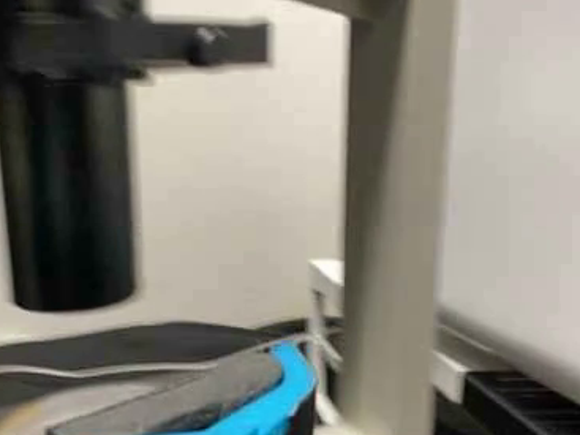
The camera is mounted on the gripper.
Can you tell me whether point (x=369, y=244) or the black tube @ (x=65, y=182) is closer to the camera? The black tube @ (x=65, y=182) is closer to the camera.
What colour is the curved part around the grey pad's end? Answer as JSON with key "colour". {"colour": "blue"}
what depth is point (x=370, y=302) at
Measure in inches. The camera is 12.0 in from point (x=370, y=302).
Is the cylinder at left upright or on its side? upright
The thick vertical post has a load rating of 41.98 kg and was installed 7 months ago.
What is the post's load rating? 41.98 kg
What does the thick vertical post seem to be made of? painted metal
I'm wondering how far point (x=370, y=302) is from the black tube @ (x=65, y=182). Measure in inches. It comes to 5.8 in.
Depth to point (x=106, y=283), please. Measure in inches. I'd estimate 8.7 in.
